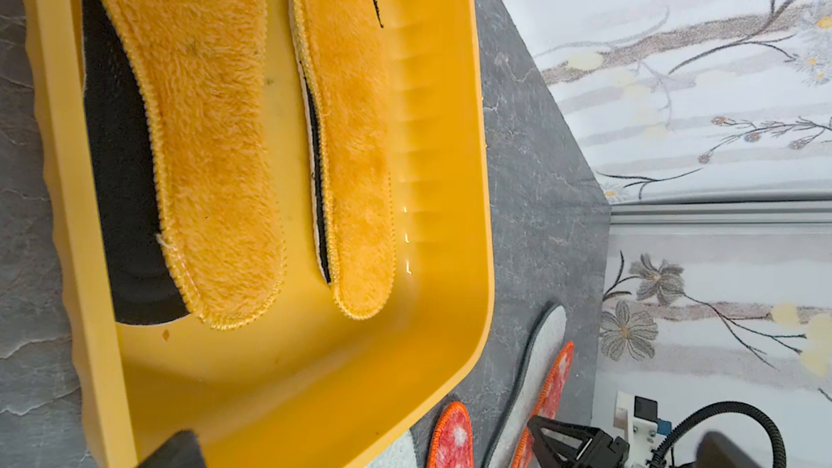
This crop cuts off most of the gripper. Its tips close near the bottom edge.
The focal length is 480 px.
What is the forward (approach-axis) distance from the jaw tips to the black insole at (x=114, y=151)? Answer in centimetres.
11.8 centimetres
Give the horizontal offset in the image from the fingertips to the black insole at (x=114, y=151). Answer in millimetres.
139 millimetres to the left
